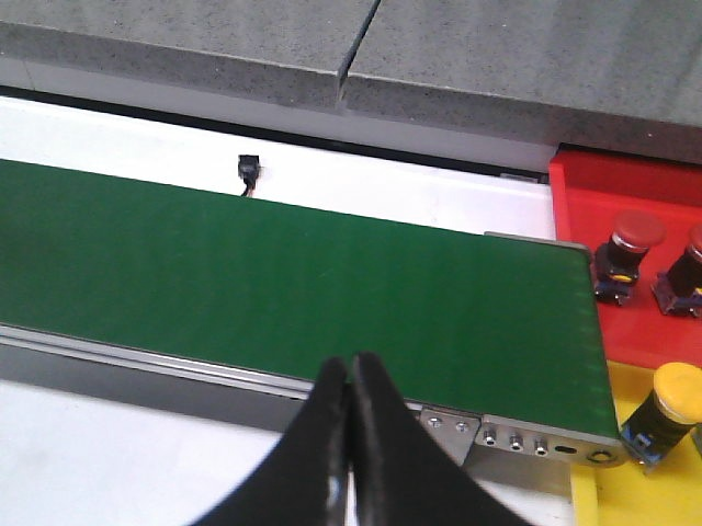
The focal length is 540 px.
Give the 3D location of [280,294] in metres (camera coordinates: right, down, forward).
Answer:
(-0.045, 0.029, 0.358)

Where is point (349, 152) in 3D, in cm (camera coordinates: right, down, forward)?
(0.2, -10.7, 59.1)

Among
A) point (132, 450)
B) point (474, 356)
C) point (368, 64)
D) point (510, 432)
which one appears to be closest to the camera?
point (510, 432)

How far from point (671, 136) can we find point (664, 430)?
0.29m

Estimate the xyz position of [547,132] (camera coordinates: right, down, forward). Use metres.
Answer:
(0.191, -0.113, 0.517)

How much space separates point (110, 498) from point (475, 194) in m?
0.41

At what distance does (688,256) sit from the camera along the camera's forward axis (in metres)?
0.41

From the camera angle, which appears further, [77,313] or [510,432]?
[77,313]

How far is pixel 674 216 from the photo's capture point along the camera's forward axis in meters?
0.53

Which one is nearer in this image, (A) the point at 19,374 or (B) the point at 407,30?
(A) the point at 19,374

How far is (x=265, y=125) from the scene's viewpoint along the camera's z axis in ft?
1.95

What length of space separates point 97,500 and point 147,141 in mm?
377

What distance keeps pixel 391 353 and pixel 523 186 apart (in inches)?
12.07

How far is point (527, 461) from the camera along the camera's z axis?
356 millimetres

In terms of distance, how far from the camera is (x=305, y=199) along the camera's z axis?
1.744ft

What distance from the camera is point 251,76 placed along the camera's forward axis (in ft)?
1.76

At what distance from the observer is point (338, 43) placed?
0.56 meters

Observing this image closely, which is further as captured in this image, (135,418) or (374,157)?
(374,157)

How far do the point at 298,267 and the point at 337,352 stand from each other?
0.242 feet

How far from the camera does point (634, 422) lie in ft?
1.13

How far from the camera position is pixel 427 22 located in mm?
605

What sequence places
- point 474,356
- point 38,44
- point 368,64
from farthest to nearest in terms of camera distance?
point 38,44 > point 368,64 > point 474,356

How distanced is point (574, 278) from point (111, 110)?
524 millimetres
